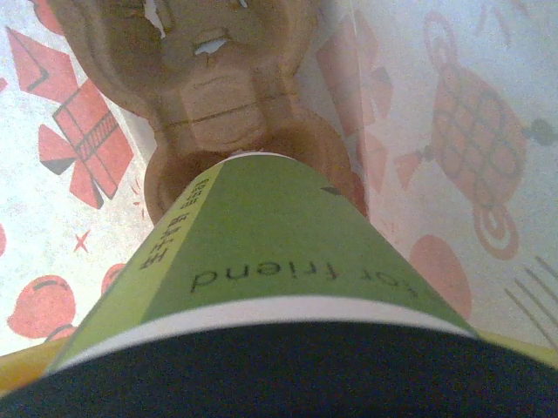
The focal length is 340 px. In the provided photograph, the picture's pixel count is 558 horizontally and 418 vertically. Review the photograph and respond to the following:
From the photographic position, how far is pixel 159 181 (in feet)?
0.579

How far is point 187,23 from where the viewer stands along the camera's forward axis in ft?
0.543

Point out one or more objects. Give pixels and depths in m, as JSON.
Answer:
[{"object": "takeout coffee", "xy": [261, 235], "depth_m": 0.061}]

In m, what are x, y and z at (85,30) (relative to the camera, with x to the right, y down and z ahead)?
(-0.083, -0.079, 0.149)

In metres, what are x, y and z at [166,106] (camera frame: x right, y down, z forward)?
(-0.052, -0.050, 0.164)

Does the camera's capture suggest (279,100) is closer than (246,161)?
No

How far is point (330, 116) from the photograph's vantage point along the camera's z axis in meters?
0.201

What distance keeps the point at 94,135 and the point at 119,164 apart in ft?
0.069

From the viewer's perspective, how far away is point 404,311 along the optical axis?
4.8cm

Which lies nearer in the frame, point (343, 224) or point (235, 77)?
point (343, 224)

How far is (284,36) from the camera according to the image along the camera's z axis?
0.166 meters

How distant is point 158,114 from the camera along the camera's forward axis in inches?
6.50

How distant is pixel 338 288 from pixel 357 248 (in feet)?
0.053

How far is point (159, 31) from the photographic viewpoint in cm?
17.2

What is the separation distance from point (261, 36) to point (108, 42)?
7.1 cm

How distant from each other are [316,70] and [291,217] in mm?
149

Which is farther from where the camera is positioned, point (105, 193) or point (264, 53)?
point (105, 193)

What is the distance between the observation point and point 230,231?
63mm
